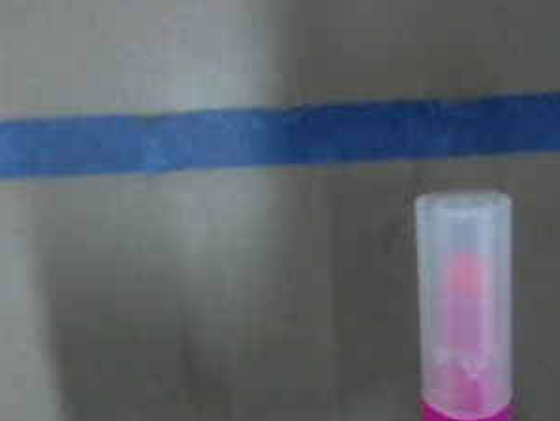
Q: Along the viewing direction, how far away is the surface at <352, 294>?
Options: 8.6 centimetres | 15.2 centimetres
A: 15.2 centimetres
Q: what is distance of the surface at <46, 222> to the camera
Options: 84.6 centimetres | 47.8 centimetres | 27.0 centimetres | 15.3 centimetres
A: 15.3 centimetres
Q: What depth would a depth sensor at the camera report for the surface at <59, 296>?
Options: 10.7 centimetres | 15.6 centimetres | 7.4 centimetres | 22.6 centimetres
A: 15.6 centimetres
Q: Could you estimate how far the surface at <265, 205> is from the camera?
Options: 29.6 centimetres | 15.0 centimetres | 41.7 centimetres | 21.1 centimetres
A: 15.0 centimetres
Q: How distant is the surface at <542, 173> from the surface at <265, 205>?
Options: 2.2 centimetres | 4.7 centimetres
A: 4.7 centimetres
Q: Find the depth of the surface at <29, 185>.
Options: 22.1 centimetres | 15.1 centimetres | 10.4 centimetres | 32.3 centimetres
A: 15.1 centimetres
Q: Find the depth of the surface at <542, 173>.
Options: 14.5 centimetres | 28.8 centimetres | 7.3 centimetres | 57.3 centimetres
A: 14.5 centimetres
